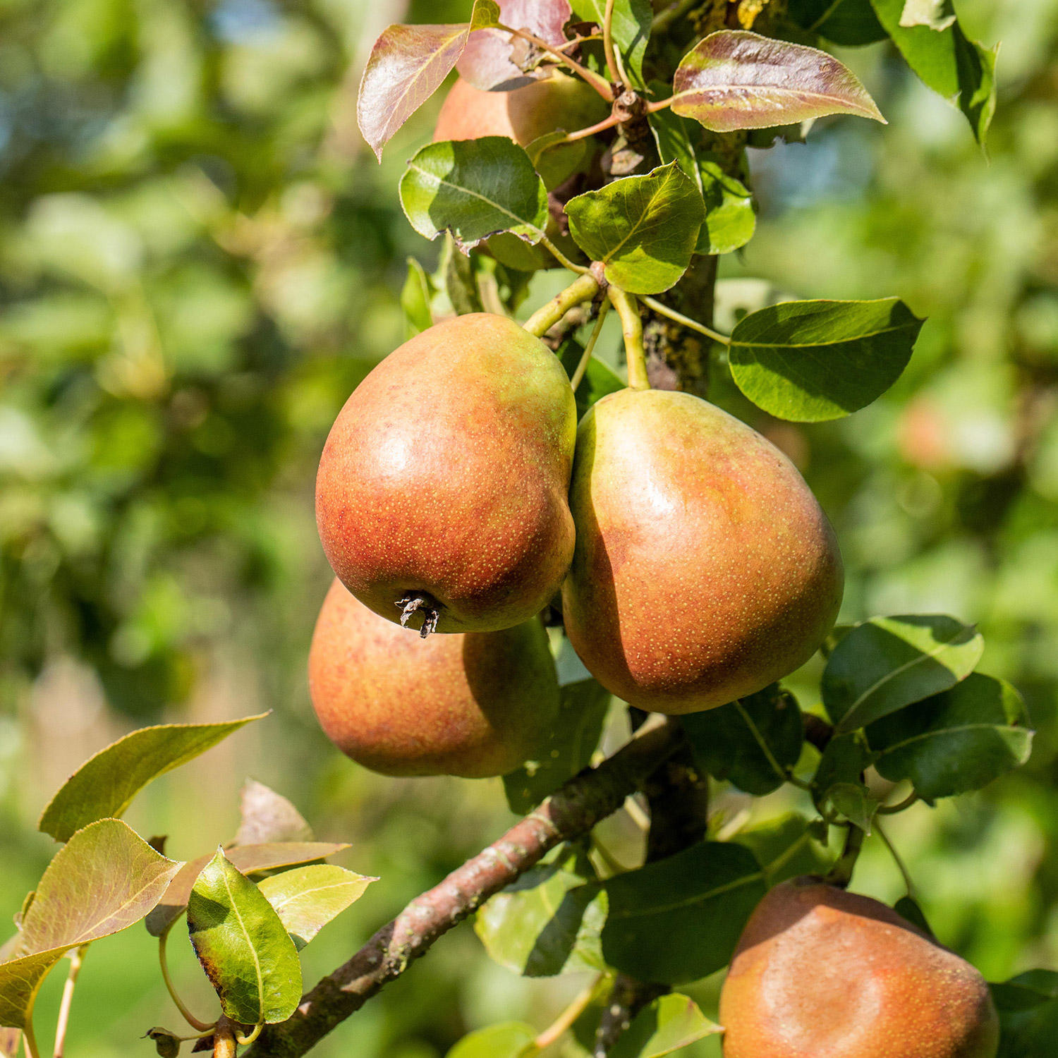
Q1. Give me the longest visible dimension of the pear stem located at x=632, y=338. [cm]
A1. That's around 2.7 centimeters.

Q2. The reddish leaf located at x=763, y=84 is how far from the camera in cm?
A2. That's 41.4 centimeters.

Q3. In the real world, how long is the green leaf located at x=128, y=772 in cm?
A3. Around 6.7 centimeters, longest side.

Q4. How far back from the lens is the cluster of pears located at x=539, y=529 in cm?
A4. I'd say 39.0 centimeters.

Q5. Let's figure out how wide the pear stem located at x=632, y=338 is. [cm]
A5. Just about 0.5 centimeters.

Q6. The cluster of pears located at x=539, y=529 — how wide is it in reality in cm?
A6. Around 12.4 centimeters, I'd say.

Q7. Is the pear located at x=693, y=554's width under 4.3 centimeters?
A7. No.

